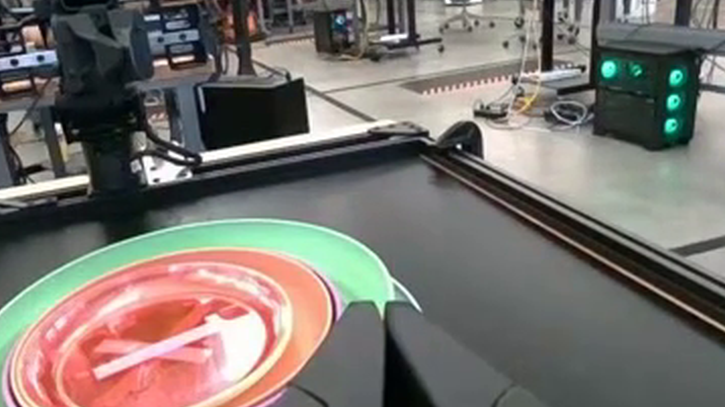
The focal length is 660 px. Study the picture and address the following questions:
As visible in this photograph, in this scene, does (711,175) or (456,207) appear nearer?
(456,207)

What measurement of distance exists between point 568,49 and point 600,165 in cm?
162.6

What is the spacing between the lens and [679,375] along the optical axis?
0.375m

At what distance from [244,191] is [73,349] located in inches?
15.45

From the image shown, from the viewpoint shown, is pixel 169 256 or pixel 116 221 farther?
pixel 116 221

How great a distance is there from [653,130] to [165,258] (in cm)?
355.3

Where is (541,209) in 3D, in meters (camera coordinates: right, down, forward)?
(0.157, 0.006, 0.594)

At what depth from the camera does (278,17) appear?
204.01 inches

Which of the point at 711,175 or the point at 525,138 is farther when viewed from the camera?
the point at 525,138

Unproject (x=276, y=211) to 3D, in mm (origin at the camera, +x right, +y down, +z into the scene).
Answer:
(-90, 9, 668)

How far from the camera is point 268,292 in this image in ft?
1.309

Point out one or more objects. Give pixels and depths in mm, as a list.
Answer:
- translucent pink-red plate [163, 345]: 368 mm

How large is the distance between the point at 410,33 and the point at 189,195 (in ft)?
15.295

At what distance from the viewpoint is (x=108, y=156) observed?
705mm

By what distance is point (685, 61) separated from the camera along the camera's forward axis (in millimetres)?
3421

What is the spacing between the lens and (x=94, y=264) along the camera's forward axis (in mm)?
432

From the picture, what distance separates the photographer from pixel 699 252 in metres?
2.455

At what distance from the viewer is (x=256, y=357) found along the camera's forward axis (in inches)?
13.65
